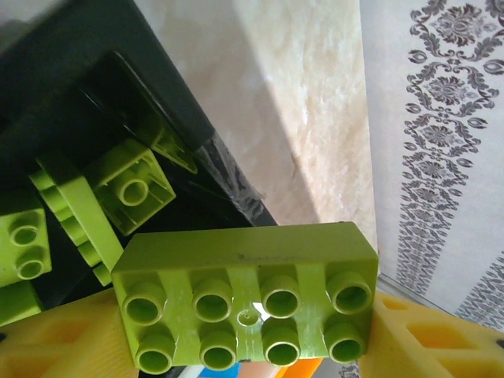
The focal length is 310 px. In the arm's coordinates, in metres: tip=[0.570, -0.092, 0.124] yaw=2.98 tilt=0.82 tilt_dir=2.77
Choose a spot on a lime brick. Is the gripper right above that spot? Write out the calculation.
Lime brick: pixel (244, 291)
Spot straight below the gripper: (249, 304)
Error right in the image ≈ -0.008 m
Error up in the image ≈ 0.019 m
Image right, in the arm's axes = (cos(yaw), sin(yaw)) = (cos(2.98), sin(2.98)) = (-0.987, 0.161)
Image up, in the arm's axes = (-sin(yaw), cos(yaw)) = (-0.161, -0.987)
Move = error right × image right + error up × image up = -0.008 × (-0.987, 0.161) + 0.019 × (-0.161, -0.987) = (0.005, -0.020) m
Target = tip + move = (0.570, -0.092) + (0.005, -0.020) = (0.575, -0.112) m
Length of the move = √(0.005² + (-0.020)²) = 0.021 m
Lined up (within 0.02 m)? 0.021 ≥ 0.02, so no
